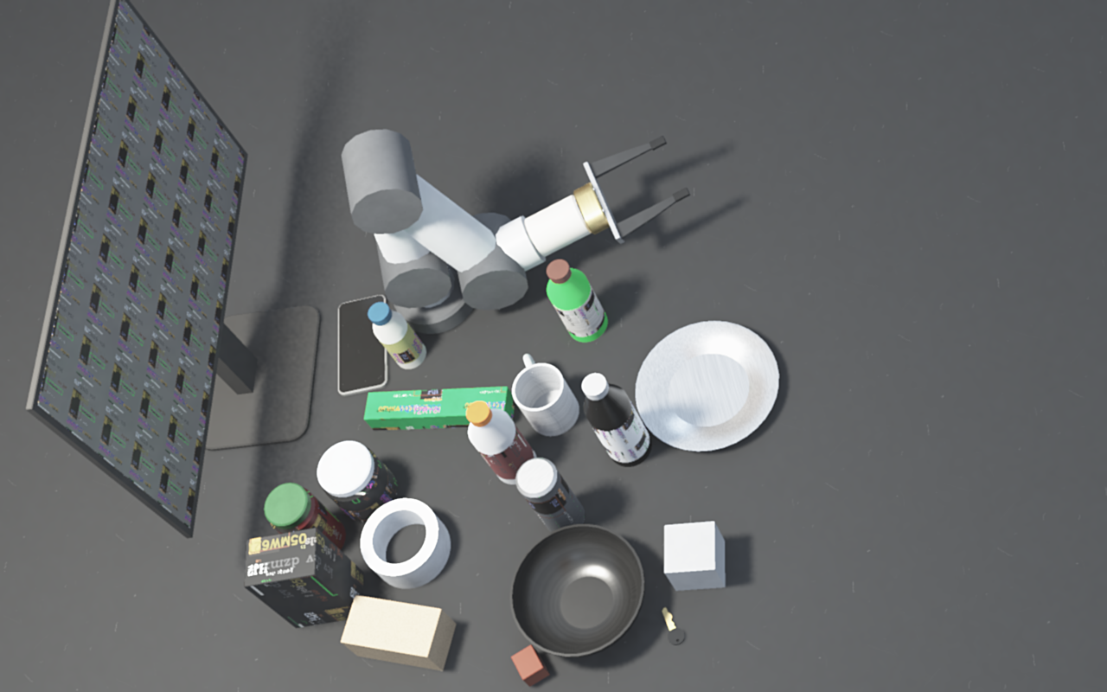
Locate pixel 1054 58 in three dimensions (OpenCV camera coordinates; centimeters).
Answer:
(68.4, -39.3, 222.4)

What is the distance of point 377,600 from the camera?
2058 mm

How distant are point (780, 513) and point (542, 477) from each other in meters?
0.300

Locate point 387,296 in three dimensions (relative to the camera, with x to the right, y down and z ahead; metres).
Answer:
(-0.225, -0.068, 2.215)

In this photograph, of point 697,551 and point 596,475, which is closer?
point 697,551

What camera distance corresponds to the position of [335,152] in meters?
2.522

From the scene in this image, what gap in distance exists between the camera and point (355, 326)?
233.9 centimetres

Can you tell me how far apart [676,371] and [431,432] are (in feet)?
1.142

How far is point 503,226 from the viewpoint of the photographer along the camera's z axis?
2221 millimetres

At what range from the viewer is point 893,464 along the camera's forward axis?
200.7 cm

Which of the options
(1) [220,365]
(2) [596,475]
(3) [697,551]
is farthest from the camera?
(1) [220,365]

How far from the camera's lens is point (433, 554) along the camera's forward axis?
82.13 inches

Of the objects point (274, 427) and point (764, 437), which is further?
point (274, 427)

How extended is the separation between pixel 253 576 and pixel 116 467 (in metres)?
0.220

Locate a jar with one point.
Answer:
(356, 479)

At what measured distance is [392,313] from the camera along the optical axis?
2.201 m

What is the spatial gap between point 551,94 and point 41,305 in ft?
2.832

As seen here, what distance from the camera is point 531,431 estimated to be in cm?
217.9
